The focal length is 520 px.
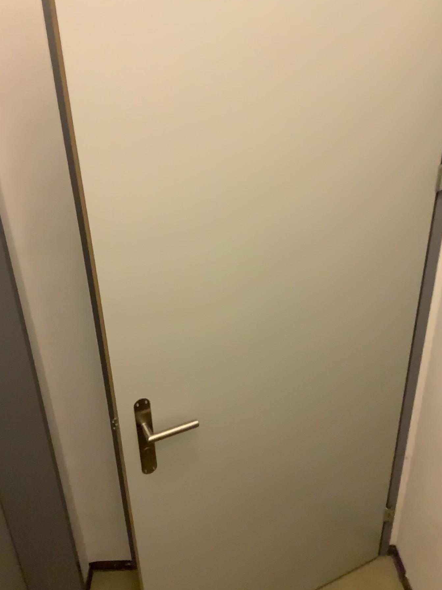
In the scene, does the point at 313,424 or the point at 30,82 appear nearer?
the point at 30,82

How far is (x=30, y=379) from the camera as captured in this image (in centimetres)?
146

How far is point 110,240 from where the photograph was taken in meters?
1.03

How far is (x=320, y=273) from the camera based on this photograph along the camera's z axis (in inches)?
52.1

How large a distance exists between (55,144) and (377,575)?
188 cm

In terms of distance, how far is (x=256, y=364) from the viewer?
1.34 meters

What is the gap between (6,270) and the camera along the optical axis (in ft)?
4.35

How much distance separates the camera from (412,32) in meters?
1.17

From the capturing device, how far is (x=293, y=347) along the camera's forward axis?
1.38 meters

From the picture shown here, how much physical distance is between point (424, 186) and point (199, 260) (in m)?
0.66

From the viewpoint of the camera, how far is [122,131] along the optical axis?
37.9 inches

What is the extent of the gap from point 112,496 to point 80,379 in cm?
50

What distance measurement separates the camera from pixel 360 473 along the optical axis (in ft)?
5.81

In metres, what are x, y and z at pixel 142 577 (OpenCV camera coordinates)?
(-0.22, 0.80, 1.48)

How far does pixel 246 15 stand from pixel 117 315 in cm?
64

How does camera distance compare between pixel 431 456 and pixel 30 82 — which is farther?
pixel 431 456

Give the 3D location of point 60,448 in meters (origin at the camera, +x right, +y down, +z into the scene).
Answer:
(-0.52, 0.50, 1.70)

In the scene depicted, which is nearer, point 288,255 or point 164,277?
point 164,277

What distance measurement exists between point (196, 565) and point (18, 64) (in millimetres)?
1446

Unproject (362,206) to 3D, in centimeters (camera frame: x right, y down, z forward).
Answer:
(35, -22, 130)

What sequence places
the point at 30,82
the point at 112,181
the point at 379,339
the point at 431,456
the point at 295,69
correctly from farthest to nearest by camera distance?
the point at 431,456
the point at 379,339
the point at 30,82
the point at 295,69
the point at 112,181

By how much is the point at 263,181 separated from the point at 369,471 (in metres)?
1.15

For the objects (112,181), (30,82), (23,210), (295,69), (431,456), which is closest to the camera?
(112,181)
